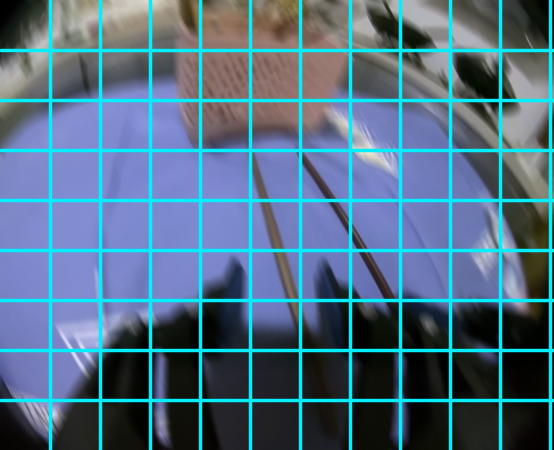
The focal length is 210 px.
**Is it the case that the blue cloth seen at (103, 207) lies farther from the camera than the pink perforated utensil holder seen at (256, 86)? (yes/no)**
no

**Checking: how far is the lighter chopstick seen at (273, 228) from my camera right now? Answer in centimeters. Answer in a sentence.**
That's 15.0 centimetres.

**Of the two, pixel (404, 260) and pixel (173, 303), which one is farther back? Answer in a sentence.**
Pixel (404, 260) is more distant.

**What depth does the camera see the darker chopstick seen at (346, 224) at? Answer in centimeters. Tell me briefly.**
Somewhere near 16.6 centimetres.

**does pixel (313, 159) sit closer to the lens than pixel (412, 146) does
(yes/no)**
yes

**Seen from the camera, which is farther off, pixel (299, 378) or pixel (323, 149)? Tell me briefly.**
Looks like pixel (323, 149).

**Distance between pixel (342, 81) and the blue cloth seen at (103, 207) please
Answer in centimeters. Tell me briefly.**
Roughly 76.7 centimetres.

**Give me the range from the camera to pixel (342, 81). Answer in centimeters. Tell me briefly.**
61.5 centimetres or so.

